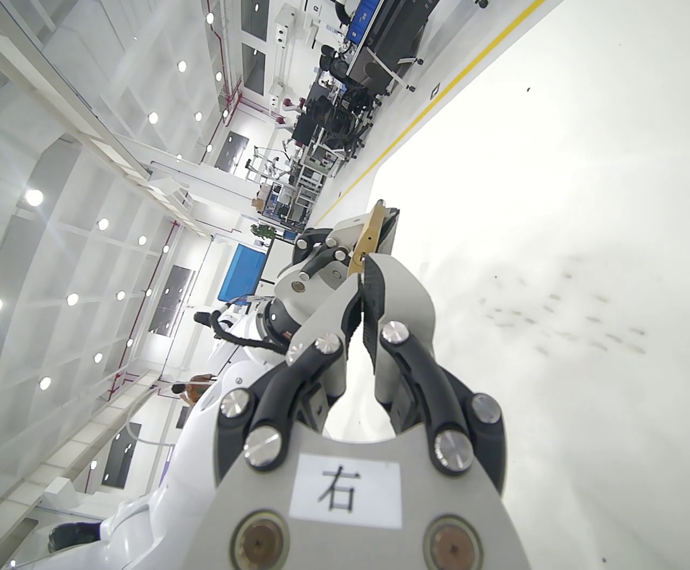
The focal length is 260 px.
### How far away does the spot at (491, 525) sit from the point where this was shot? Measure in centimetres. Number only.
4.4

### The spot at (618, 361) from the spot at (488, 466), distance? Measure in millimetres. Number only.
143

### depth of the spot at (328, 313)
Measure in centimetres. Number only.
10.2

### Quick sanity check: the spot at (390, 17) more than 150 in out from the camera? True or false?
false

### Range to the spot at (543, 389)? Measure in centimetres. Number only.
16.6

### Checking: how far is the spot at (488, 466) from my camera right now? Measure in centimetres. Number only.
5.6

